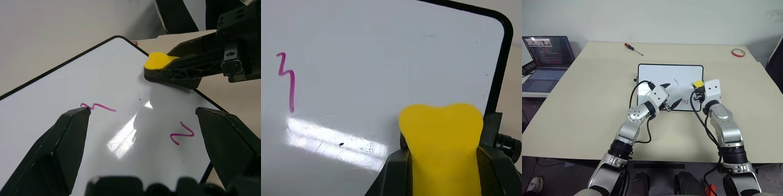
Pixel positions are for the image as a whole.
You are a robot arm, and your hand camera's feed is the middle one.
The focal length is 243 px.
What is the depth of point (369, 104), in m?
0.135
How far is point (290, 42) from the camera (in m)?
0.147
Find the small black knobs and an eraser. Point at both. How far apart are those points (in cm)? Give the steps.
Small black knobs: pixel (508, 146), depth: about 12.2 cm
Eraser: pixel (442, 170), depth: about 9.4 cm
Gap across the image: about 3.7 cm
Depth gap = 12.2 - 9.4 = 2.8 cm
Straight-line distance = sqrt(gap across the image^2 + depth gap^2) = sqrt(3.7^2 + 2.8^2) = 4.6 cm
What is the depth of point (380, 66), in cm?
14.2
